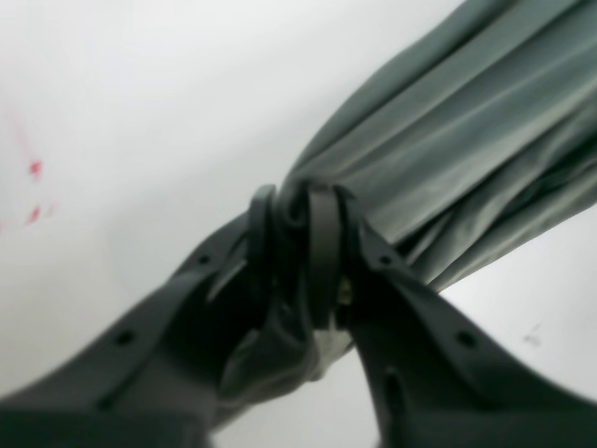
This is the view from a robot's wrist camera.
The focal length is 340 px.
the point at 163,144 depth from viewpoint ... 27.4cm
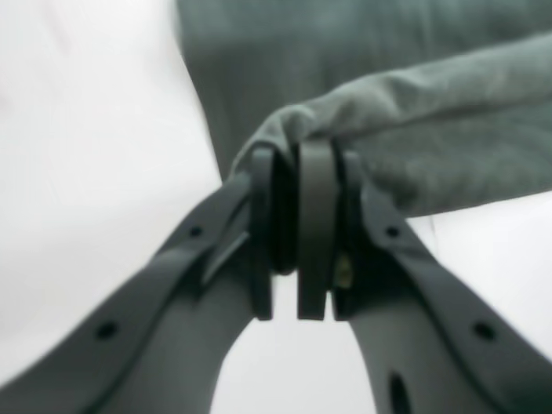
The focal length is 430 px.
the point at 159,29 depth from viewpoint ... 32.7cm
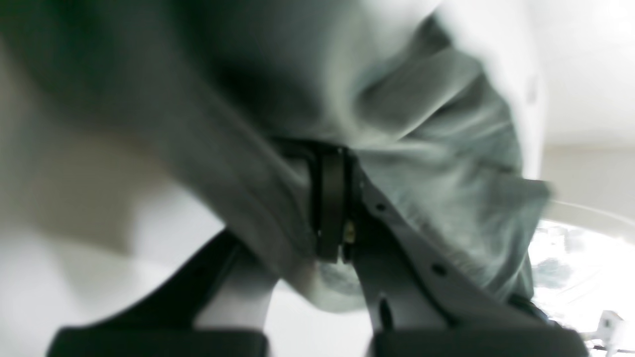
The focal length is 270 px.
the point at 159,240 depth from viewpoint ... 10.3cm
